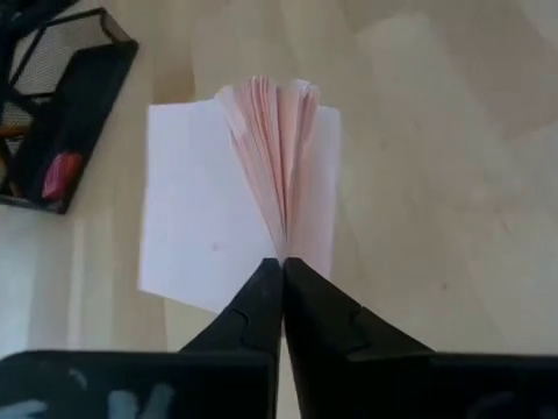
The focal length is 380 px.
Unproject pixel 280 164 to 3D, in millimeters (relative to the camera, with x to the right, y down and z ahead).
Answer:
(0, -14, 115)

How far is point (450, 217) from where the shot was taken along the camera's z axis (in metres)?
0.215

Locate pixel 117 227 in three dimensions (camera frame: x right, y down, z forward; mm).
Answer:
(-136, 15, 306)

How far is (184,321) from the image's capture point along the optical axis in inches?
9.78

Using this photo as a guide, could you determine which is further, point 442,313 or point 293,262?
point 442,313

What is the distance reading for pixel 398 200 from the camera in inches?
9.03

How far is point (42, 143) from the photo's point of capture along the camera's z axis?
0.352m

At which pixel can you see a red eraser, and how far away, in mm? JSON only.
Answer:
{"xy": [62, 175], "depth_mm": 337}

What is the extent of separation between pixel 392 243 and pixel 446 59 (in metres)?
0.130

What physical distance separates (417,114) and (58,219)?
0.319 meters

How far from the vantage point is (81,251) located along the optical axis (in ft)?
1.020

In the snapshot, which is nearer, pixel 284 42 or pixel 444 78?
pixel 444 78

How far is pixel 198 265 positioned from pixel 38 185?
11.50 inches

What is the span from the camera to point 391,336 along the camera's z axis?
0.211 feet

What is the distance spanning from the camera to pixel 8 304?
0.319m

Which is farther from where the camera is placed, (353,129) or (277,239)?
(353,129)

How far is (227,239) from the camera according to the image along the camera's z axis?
0.387 ft

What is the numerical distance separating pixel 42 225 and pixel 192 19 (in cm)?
25.7
